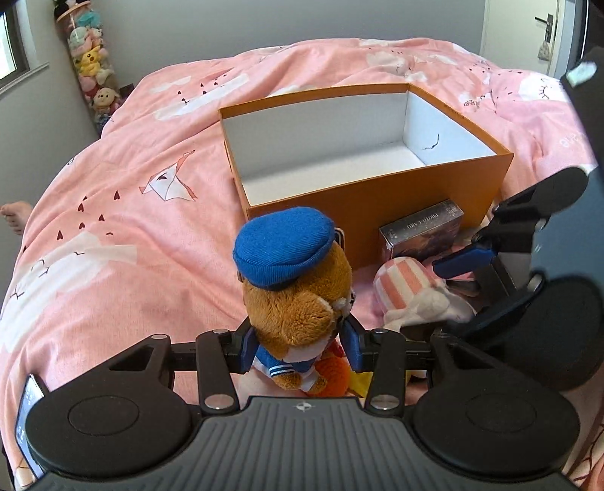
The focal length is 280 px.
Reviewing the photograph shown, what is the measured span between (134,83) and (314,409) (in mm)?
2251

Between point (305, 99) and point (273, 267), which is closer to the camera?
point (273, 267)

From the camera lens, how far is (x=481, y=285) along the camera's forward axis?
0.697 feet

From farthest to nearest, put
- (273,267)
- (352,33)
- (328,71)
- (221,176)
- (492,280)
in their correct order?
(352,33)
(328,71)
(221,176)
(492,280)
(273,267)

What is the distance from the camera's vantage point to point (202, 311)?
229 millimetres

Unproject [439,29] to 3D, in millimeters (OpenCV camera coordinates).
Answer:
(1107, -1800, 1542)

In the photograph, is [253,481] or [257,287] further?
[257,287]

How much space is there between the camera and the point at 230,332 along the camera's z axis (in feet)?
0.333

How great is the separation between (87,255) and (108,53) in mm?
2051

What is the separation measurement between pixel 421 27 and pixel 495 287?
2366mm

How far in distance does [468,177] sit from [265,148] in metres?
0.266

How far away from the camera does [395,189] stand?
21.7 centimetres

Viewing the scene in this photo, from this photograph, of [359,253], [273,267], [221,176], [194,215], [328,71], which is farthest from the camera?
[328,71]

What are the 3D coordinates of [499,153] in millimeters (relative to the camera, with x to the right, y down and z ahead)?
(229, -114, 255)

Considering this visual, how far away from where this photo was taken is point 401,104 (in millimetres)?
381

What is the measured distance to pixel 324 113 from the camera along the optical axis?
0.360 metres

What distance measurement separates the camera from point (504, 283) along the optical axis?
18.8 cm

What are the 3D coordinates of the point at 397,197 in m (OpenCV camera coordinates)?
(0.079, -0.045, 0.225)

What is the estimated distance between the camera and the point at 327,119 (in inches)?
14.57

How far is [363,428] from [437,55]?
1.349 m

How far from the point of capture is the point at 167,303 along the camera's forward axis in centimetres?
20.0

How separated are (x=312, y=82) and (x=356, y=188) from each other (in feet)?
1.391

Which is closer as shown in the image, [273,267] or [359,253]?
[273,267]
